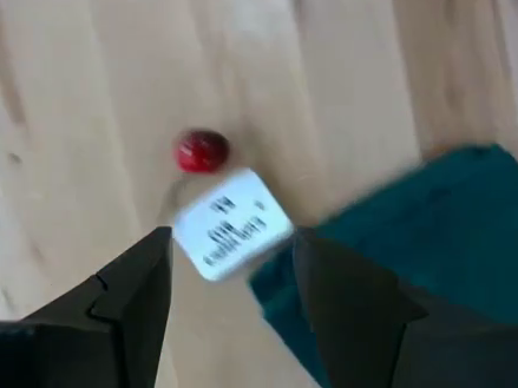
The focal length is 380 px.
Prompt: Would the white tag at pixel [235, 223] overhang the gripper more than the small red fruit at pixel [201, 152] does?
Response: yes

Prompt: Scanning the photo bottom row first and moving up, which gets encountered later, the small red fruit at pixel [201, 152] or the white tag at pixel [235, 223]?
Response: the small red fruit

Prompt: Which of the white tag at pixel [235, 223] or the small red fruit at pixel [201, 152] would a compact lightbox more easily hold for photographing?
Response: the small red fruit

